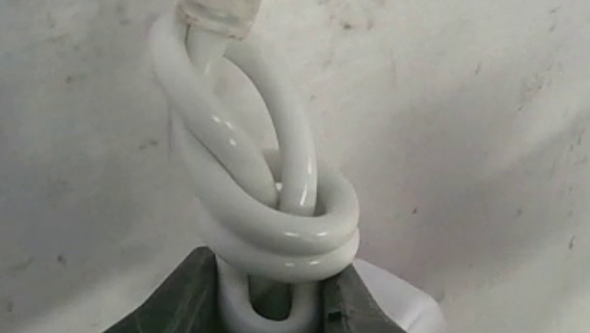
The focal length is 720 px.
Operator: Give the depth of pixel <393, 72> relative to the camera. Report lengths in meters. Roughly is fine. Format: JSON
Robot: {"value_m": 0.20}
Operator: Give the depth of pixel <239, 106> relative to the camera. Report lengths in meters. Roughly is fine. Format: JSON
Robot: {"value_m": 0.17}
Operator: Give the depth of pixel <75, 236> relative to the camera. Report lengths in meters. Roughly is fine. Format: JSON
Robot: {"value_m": 0.15}
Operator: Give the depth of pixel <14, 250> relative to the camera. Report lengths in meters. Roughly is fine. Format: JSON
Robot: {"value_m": 0.15}
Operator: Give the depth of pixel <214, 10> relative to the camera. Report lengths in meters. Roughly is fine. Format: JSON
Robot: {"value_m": 0.11}
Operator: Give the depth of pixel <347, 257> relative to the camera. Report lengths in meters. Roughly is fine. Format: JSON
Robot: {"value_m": 0.13}
